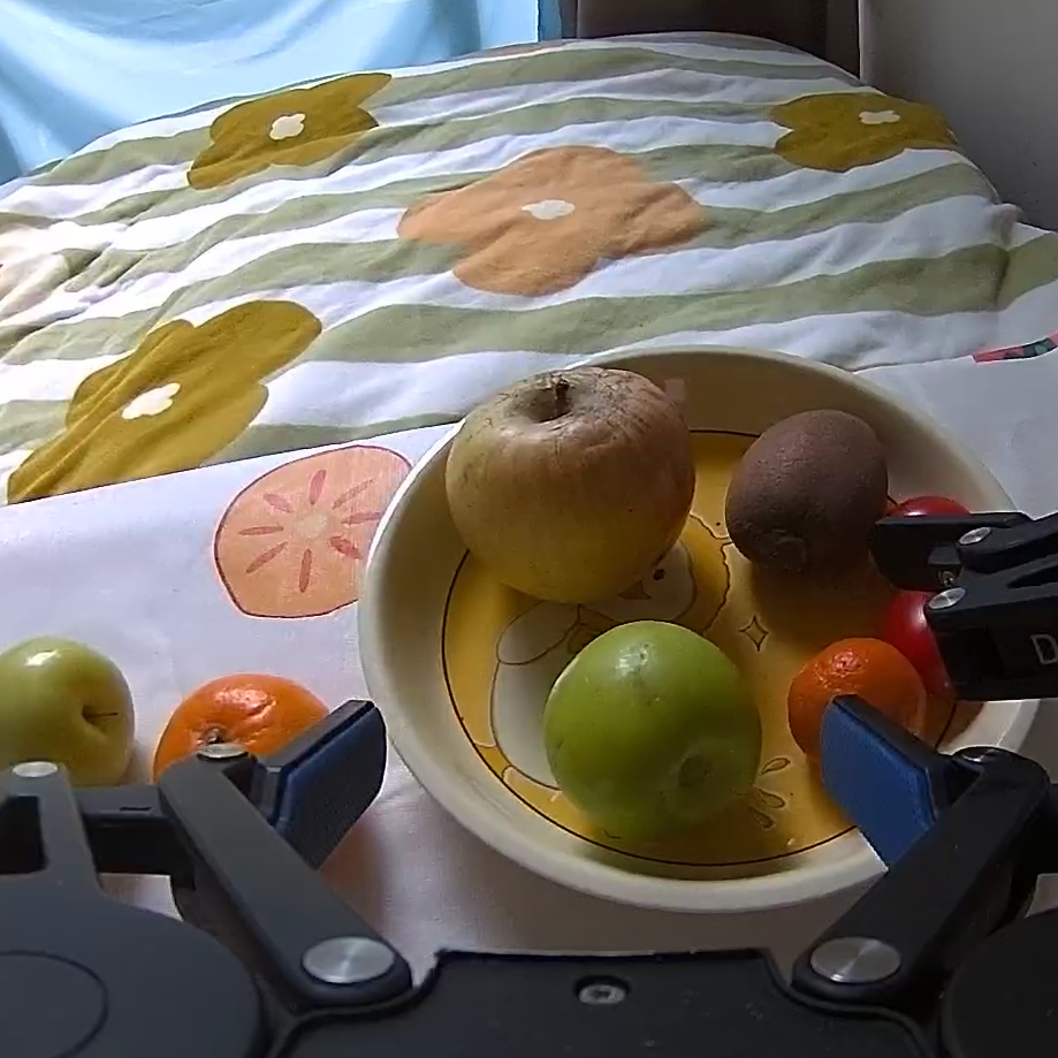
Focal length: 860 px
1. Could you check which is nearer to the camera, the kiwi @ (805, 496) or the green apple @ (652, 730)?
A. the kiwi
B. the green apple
B.
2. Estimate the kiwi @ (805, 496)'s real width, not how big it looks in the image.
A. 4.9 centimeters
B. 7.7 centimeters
A.
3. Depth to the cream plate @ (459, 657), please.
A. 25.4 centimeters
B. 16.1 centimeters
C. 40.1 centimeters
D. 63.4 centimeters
A.
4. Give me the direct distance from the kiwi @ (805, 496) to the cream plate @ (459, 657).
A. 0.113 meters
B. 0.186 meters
A.
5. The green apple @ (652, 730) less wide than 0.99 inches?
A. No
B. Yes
A.
